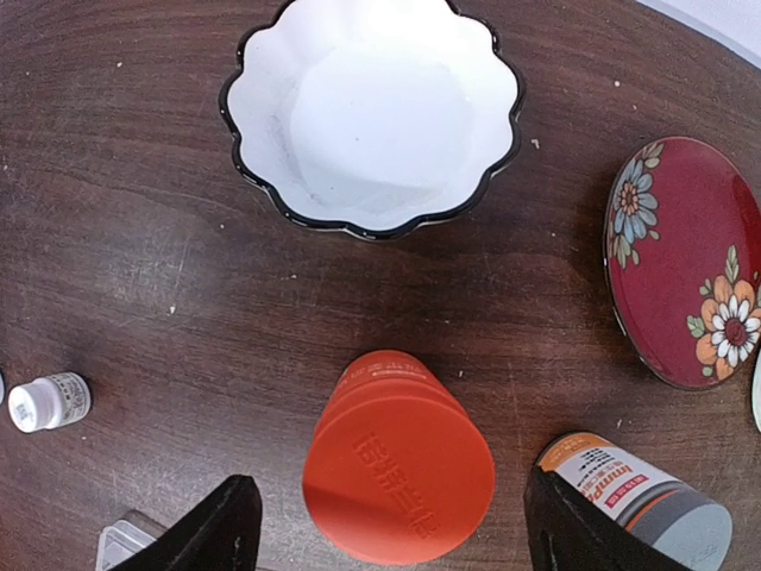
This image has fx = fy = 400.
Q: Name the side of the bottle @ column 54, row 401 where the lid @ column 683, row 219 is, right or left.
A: Right
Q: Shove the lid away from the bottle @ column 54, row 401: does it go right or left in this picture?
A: Right
